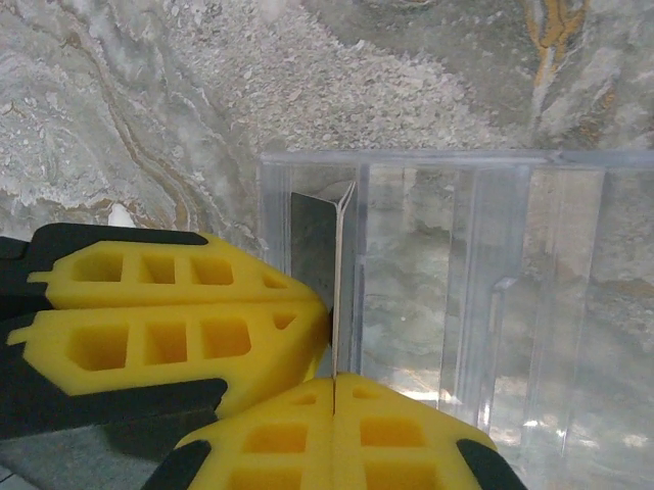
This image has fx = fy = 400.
1. What distance separates pixel column 473, row 204 from the camera?
~13 centimeters.
2. What distance separates pixel column 67, row 127 from the camera?
~21 centimeters.
3. What distance separates pixel column 176, row 287 from the camera?
~9 centimeters.
4. What distance separates pixel column 431, row 383 from the camera?
~15 centimeters.
5. What distance separates pixel column 573, row 443 from the camera?
~13 centimeters.
6. What distance separates pixel column 77, row 450 from the camera?
~6 centimeters.
